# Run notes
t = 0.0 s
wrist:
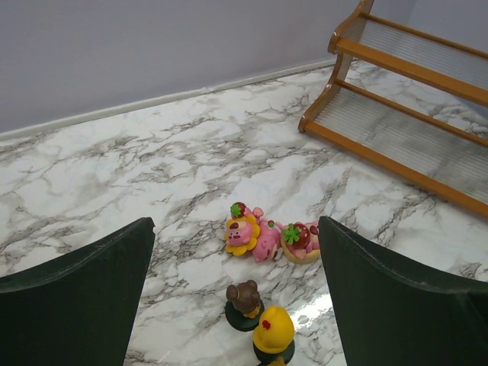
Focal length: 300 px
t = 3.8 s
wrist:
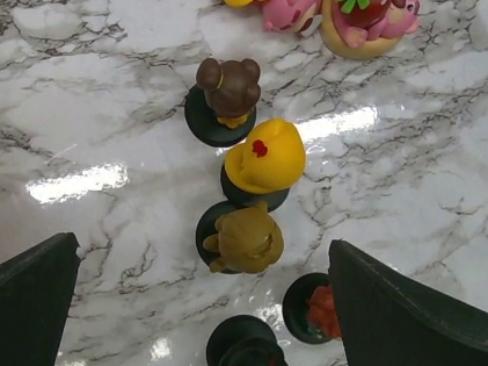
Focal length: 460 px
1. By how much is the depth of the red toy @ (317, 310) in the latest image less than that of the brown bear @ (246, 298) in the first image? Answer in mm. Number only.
52
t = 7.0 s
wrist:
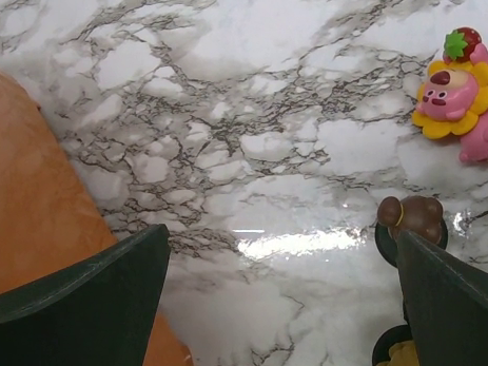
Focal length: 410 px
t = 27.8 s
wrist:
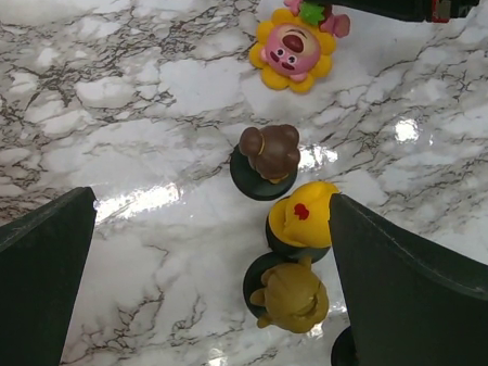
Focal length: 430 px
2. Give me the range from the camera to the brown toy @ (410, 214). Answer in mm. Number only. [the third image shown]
226
